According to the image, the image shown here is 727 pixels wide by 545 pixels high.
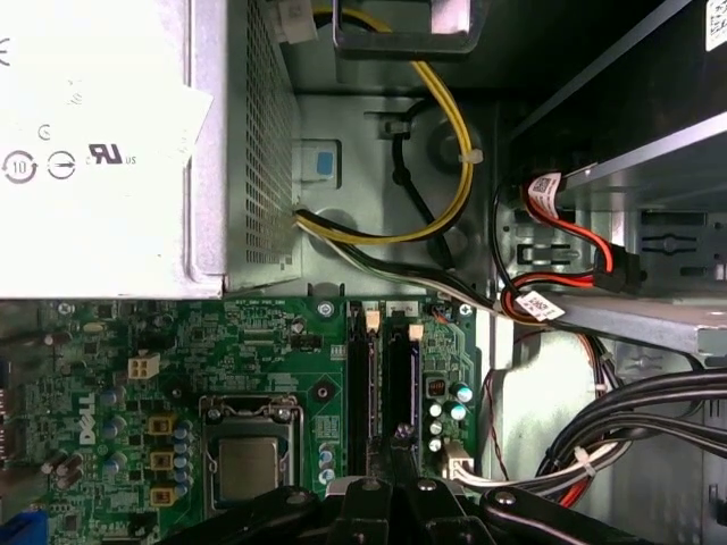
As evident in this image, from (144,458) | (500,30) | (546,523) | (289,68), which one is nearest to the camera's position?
(546,523)

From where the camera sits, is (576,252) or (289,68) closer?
(289,68)

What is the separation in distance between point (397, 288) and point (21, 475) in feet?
0.698

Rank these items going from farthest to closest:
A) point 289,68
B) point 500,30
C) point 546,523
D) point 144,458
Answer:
point 144,458, point 289,68, point 500,30, point 546,523

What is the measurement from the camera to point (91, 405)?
229mm

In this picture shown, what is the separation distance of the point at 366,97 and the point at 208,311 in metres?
0.141

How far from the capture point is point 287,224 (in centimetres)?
19.0

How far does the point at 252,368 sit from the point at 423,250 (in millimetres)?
109

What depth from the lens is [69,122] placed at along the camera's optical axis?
0.290 feet

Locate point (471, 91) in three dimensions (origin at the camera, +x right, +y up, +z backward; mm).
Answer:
(58, 98, -235)

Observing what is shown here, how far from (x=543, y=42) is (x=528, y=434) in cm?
19.8

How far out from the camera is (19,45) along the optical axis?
0.088m

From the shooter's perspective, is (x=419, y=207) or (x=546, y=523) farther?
(x=419, y=207)

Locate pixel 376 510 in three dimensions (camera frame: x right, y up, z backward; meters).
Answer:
(0.003, -0.044, -0.085)

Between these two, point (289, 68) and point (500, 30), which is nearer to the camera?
point (500, 30)

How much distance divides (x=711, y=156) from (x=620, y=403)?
10.2 centimetres

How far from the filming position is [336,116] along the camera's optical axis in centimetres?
24.2

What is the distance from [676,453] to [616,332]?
19.1 centimetres

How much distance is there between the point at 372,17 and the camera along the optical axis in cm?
15.1

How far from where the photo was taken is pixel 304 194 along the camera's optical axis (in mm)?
241

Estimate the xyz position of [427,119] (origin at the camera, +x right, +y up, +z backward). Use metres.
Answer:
(0.036, 0.086, -0.243)

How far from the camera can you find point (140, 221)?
9.0cm

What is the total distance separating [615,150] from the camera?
0.477 feet
